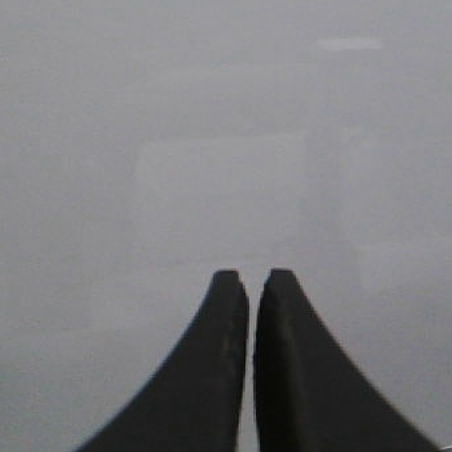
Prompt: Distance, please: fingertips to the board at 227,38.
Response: Straight-line range from the fingertips to the board at 227,38: 6.1 inches.

